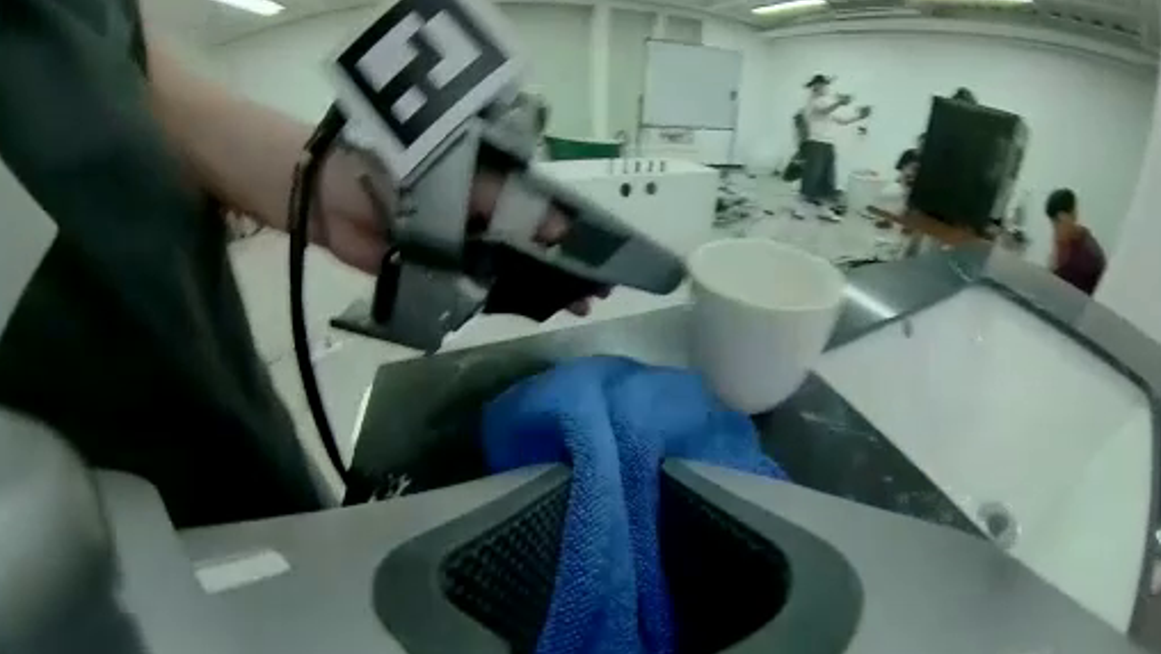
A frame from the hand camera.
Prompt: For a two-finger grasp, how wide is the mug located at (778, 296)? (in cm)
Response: 6.9 centimeters

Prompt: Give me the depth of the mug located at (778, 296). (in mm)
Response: 190 millimeters

